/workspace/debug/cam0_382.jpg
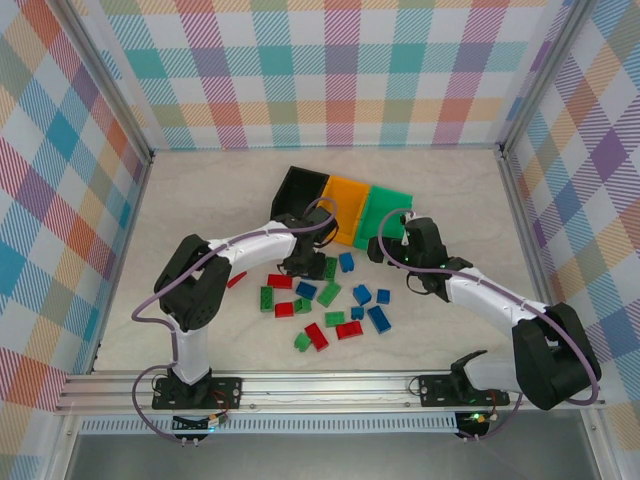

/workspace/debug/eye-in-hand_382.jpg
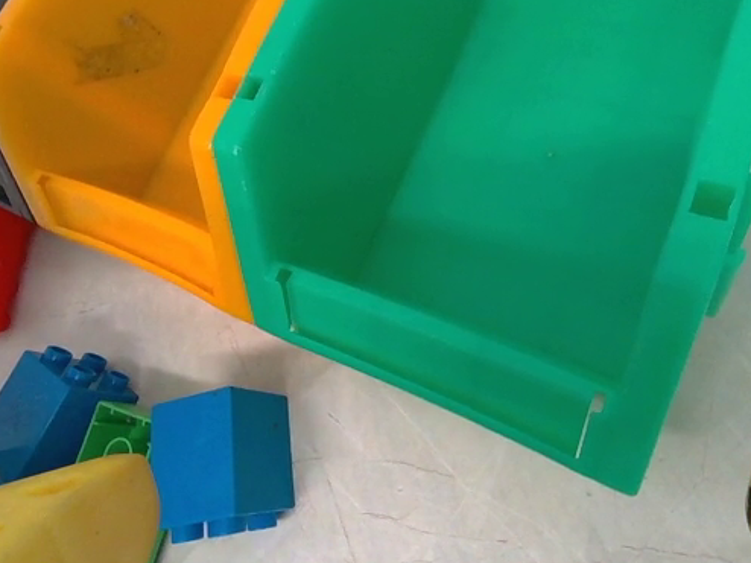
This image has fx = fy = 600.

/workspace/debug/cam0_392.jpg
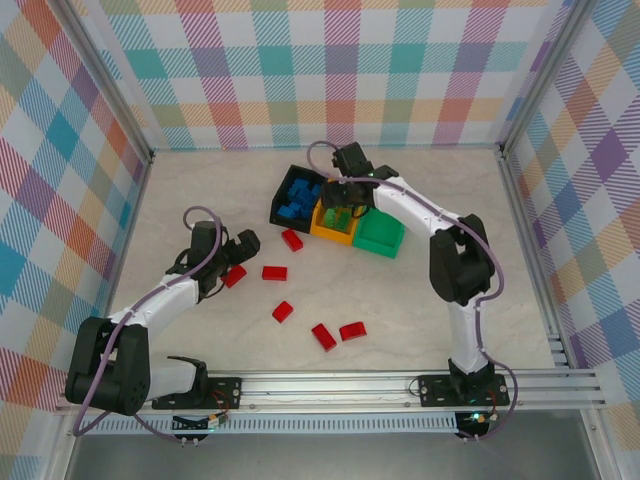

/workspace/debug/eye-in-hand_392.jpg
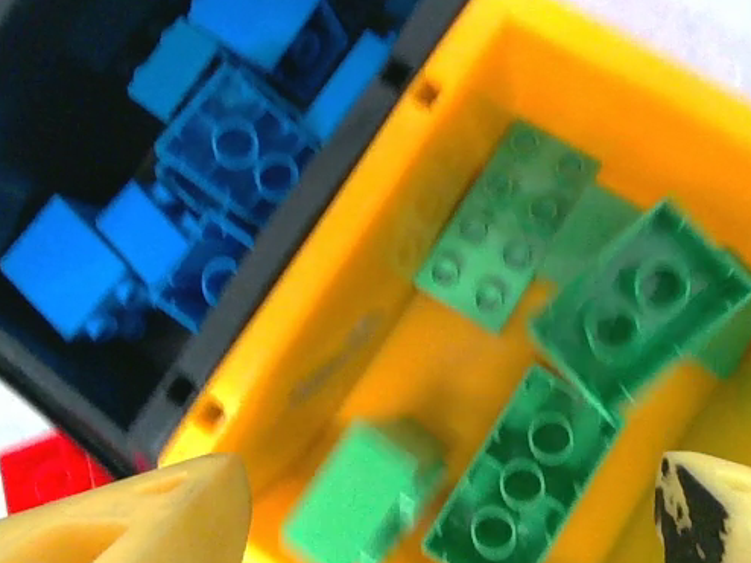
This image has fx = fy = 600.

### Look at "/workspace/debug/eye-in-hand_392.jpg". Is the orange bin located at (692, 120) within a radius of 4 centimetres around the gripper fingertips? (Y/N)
N

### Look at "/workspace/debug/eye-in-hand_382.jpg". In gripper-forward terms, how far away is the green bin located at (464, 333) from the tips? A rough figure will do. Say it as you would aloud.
six centimetres

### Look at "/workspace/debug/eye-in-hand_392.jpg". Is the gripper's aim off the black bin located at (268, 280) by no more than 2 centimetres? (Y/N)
N

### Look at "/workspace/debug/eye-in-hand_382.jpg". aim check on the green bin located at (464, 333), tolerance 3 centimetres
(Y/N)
Y

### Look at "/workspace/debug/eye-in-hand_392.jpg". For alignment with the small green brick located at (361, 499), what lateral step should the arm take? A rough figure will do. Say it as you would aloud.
left two centimetres

